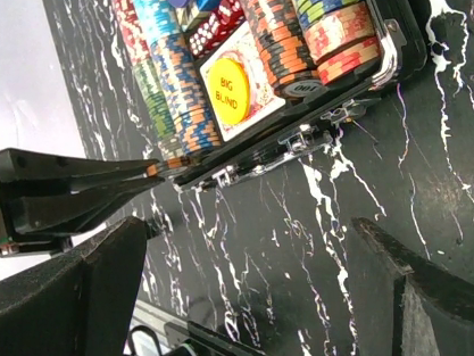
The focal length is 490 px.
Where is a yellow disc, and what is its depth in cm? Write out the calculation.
Location: (229, 82)
Edges: (229, 59), (229, 124)
Span in pixels = 124 - 59 = 65 px
Actual span ≈ 4.8 cm
Distance = focal length · actual span / span in pixels = 490 · 4.8 / 65 = 36.2 cm
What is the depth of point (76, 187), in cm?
35.2
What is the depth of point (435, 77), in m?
0.265
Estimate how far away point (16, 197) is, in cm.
31.7
